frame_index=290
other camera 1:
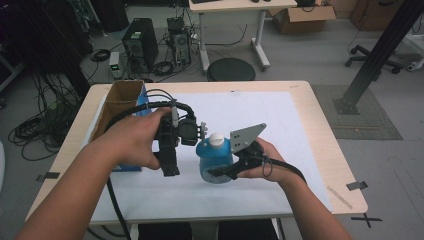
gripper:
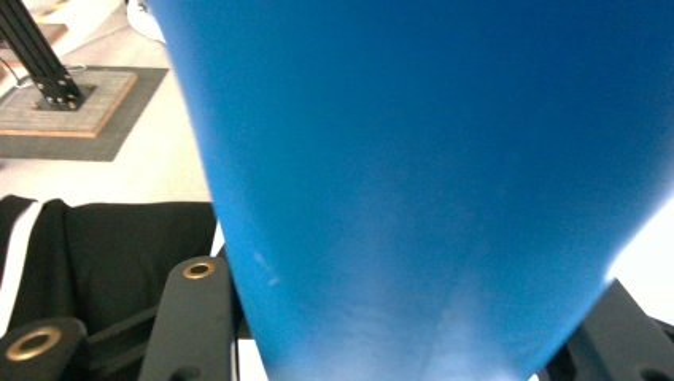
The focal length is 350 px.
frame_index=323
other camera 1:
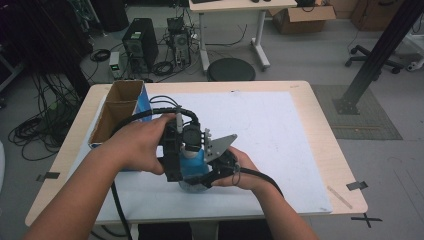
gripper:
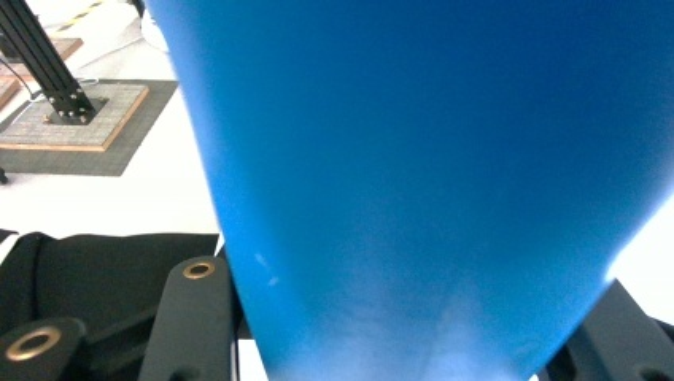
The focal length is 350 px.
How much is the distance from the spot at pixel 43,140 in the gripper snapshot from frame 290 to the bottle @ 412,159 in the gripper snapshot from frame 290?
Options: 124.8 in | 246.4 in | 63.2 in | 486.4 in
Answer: 63.2 in
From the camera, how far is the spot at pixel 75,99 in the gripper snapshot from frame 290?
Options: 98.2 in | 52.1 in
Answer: 52.1 in
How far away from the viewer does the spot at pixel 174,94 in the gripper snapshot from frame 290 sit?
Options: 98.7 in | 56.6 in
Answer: 56.6 in
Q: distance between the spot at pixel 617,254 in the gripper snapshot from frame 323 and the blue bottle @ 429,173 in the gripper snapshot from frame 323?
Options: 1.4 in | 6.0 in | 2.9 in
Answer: 1.4 in
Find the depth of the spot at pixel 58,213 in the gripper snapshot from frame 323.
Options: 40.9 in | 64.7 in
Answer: 40.9 in
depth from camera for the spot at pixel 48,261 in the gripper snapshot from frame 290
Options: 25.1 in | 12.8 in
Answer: 12.8 in
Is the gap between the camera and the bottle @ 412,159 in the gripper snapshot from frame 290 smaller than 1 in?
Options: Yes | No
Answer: No
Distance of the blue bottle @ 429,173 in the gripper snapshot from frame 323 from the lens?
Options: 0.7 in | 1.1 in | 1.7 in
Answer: 1.7 in
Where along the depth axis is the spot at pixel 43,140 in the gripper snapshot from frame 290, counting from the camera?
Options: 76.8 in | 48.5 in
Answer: 48.5 in
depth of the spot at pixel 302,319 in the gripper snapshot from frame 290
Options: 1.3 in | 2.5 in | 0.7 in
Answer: 2.5 in
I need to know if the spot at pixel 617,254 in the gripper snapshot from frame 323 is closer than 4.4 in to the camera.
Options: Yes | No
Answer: Yes
